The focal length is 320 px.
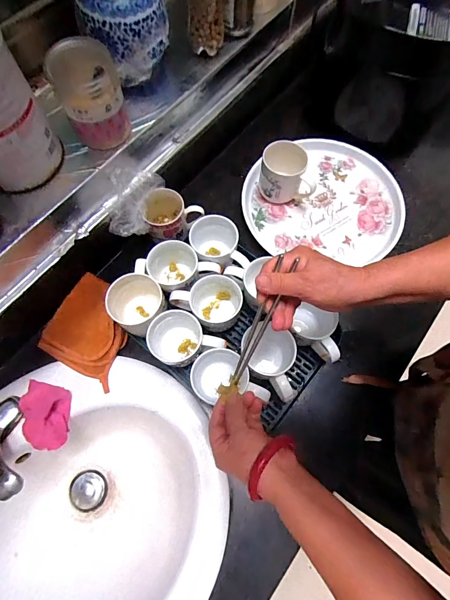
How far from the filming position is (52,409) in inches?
19.26

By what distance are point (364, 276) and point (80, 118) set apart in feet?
1.369

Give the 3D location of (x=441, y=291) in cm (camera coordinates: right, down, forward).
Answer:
(22.6, -0.9, 33.7)

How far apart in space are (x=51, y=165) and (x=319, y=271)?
0.403 m

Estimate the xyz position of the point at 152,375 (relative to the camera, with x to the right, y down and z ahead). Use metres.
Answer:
(-0.120, 0.126, 0.536)

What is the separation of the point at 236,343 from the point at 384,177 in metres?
0.466

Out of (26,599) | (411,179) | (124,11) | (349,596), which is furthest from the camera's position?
(411,179)

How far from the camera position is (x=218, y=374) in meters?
0.511

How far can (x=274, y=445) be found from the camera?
1.135 feet

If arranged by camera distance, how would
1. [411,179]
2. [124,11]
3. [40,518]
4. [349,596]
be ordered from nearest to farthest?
[349,596]
[124,11]
[40,518]
[411,179]

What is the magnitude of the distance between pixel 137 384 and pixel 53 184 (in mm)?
332

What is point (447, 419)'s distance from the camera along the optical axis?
31.6 cm

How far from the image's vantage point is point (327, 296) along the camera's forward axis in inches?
13.16

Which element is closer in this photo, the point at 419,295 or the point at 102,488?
the point at 419,295

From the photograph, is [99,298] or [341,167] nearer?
[99,298]

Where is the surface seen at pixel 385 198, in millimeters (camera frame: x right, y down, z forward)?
(325, -207, 655)

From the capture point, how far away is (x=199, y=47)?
542 millimetres

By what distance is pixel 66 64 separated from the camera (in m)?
0.404

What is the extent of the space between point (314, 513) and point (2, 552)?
0.528m

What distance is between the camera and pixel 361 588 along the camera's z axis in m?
0.275

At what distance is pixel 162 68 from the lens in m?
0.548

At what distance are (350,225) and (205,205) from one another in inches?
11.56

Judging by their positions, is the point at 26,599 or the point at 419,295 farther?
the point at 26,599
